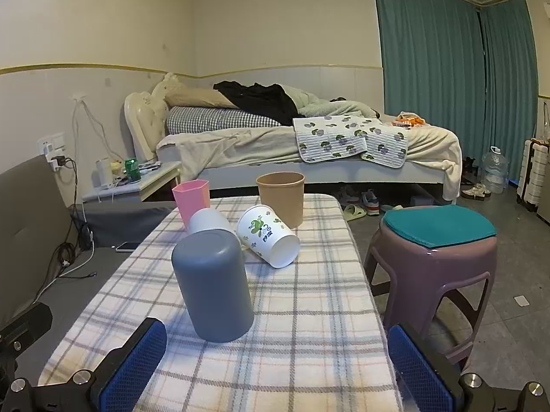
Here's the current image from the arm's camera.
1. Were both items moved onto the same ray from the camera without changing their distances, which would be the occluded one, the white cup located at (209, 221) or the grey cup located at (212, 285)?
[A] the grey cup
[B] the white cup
B
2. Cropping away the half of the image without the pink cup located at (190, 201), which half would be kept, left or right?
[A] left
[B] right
A
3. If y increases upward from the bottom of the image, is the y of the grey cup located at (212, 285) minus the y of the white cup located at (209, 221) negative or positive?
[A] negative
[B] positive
A
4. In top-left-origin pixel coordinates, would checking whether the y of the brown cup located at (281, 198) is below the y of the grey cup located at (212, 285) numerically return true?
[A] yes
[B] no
A
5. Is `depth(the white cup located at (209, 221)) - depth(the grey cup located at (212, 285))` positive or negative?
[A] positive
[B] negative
A
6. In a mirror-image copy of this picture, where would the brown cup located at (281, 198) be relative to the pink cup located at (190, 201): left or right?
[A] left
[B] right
A
